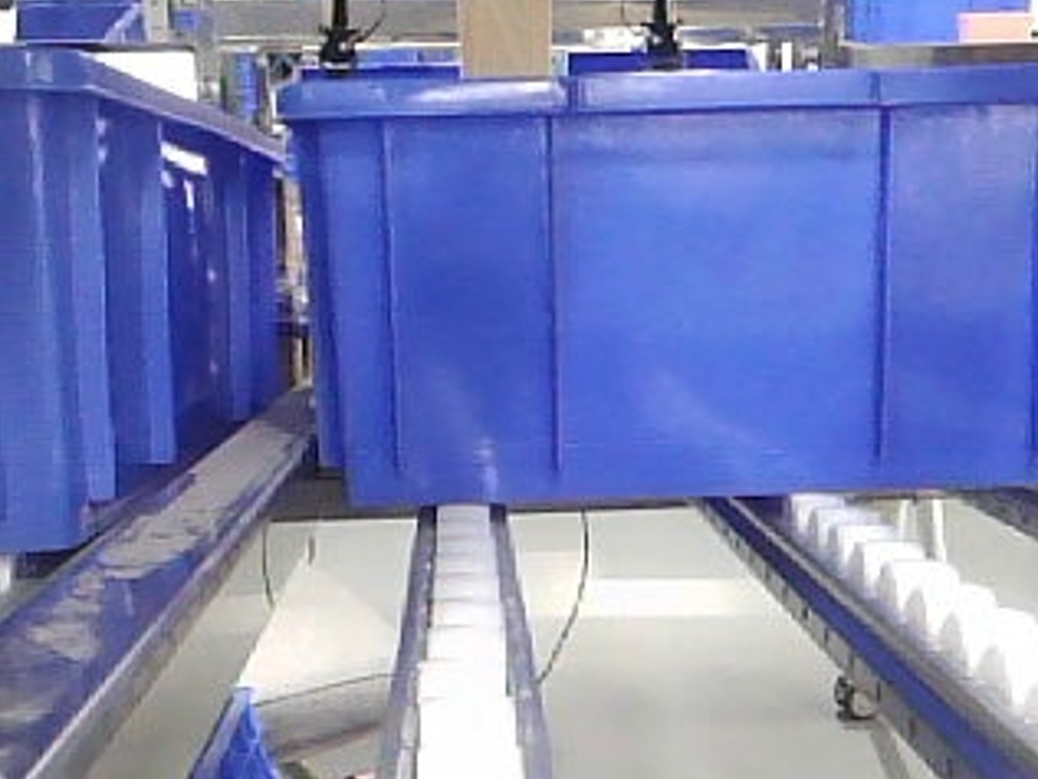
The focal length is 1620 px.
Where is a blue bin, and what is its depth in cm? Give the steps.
Location: (704, 274)
Endpoints: (715, 72), (718, 499)
Size in the image = √((718 − 715)² + (499 − 72)²) = 427 px
Actual size ≈ 17.4 cm
Depth = focal length × actual size ÷ size in the image = 1620 × 17.4 ÷ 427 = 66.0 cm
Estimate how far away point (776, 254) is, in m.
0.661
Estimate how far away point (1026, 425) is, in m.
0.691
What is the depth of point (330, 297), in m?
0.662
